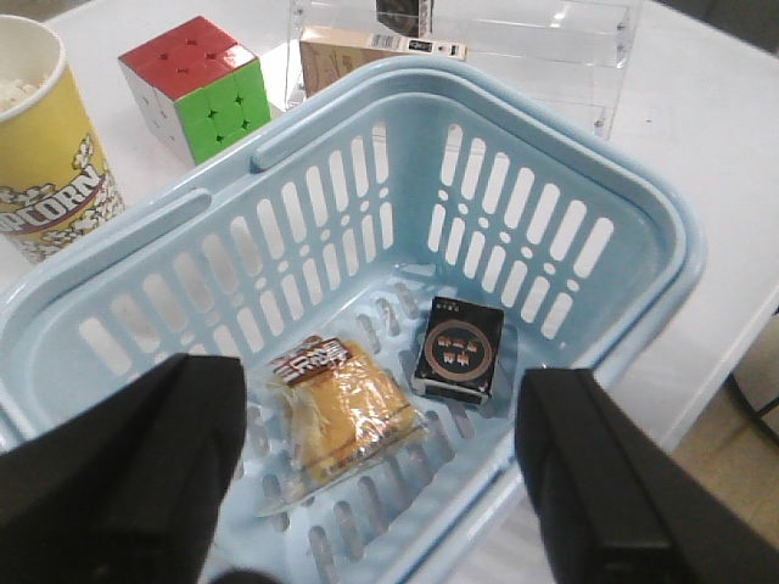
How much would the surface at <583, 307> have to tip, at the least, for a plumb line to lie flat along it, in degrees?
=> 4
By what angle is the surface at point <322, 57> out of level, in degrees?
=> 89
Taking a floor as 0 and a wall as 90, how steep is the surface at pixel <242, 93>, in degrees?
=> 88
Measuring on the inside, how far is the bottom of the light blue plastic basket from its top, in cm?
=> 18.3
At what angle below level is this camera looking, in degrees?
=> 58
